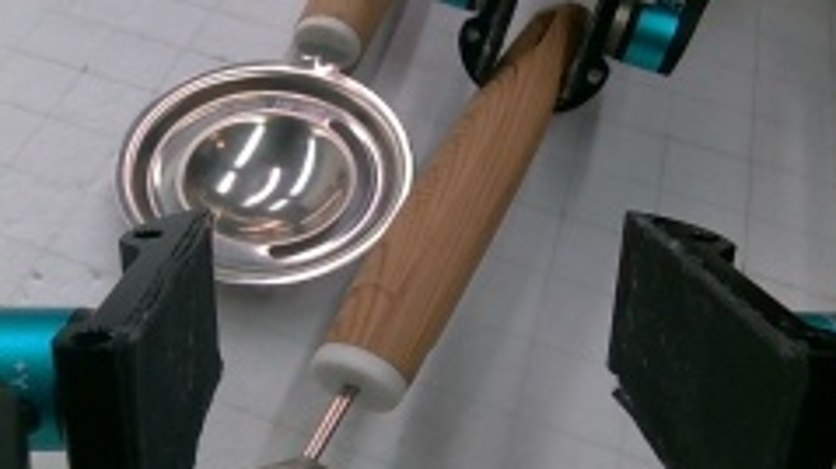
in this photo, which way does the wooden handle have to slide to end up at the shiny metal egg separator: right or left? left
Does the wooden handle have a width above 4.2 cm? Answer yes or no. no
